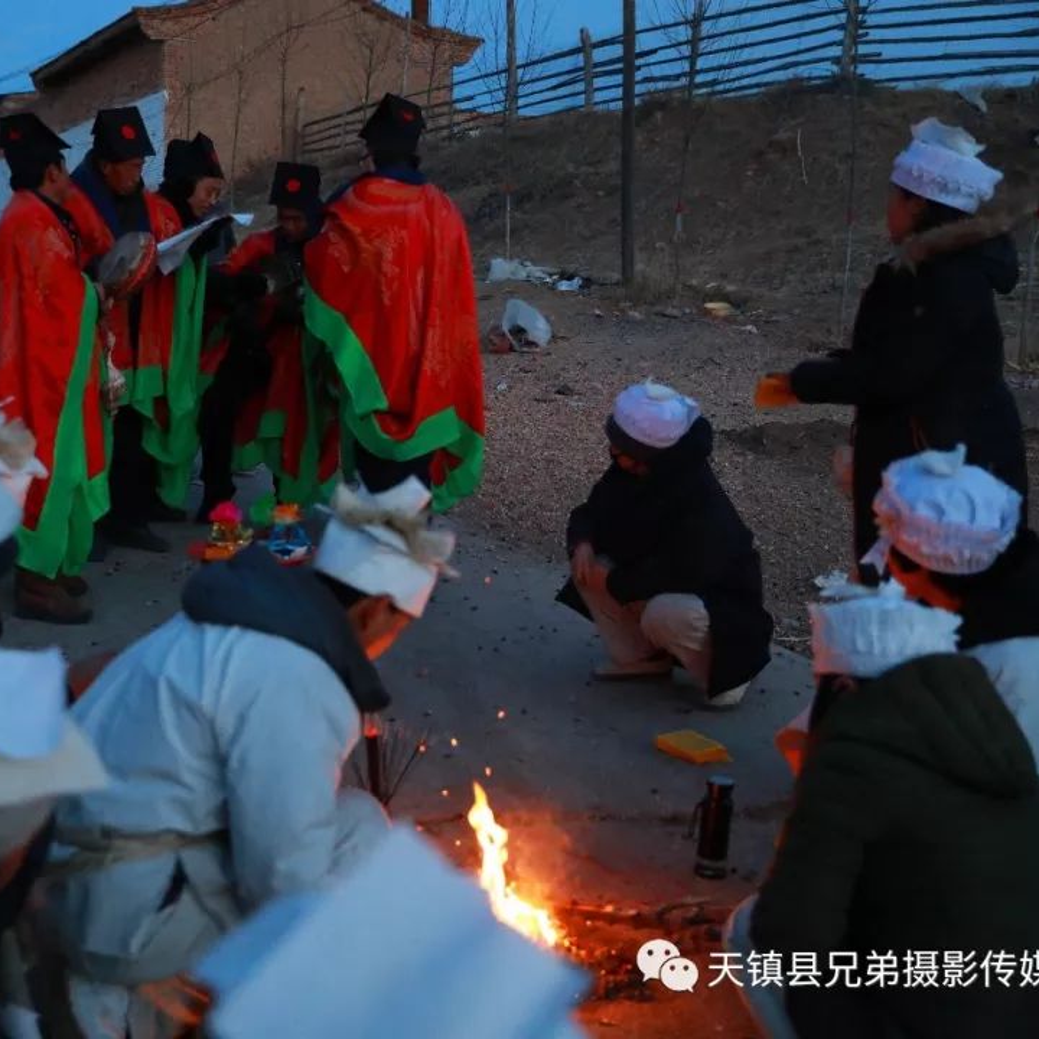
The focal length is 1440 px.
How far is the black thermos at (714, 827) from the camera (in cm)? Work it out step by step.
Opposite edges: (718, 775), (709, 878)
Actual span across the view: about 28.9 cm
Span in the image = sqrt((718 - 709)^2 + (878 - 775)^2) = 103 px
Depth = focal length * actual span / span in the image = 1440 * 28.9 / 103 = 404.0 cm
